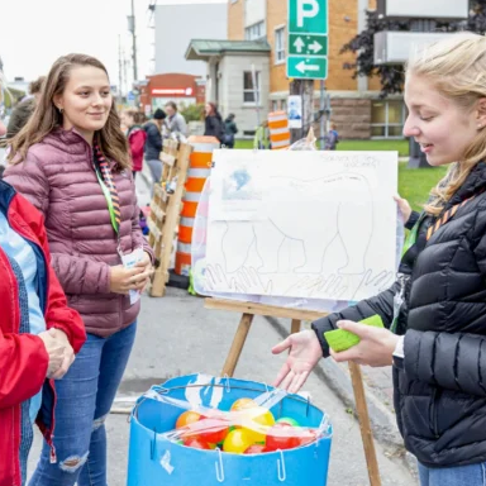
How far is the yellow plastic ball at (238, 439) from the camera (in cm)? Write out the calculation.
Opposite edges: (222, 443), (254, 443)
True span ≈ 9.7 cm
Span in the image = 254 − 222 = 32 px
Focal length ≈ 790 px
Distance from the camera = focal length × true span / span in the image = 790 × 9.7 / 32 = 239.5 cm
